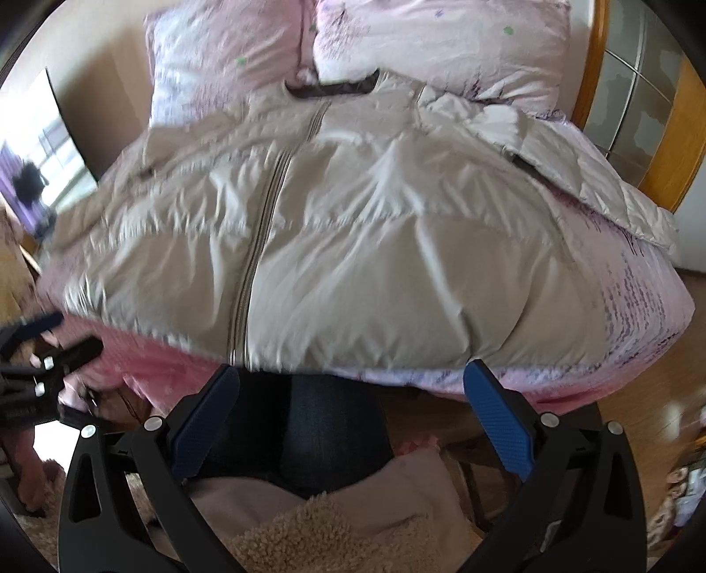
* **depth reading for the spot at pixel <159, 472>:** 0.042 metres
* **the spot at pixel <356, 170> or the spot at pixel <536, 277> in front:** the spot at pixel <536, 277>
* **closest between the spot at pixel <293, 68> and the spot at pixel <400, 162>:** the spot at pixel <400, 162>
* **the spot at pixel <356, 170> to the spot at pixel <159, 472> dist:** 0.225 metres
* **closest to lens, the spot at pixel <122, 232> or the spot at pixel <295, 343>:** the spot at pixel <295, 343>
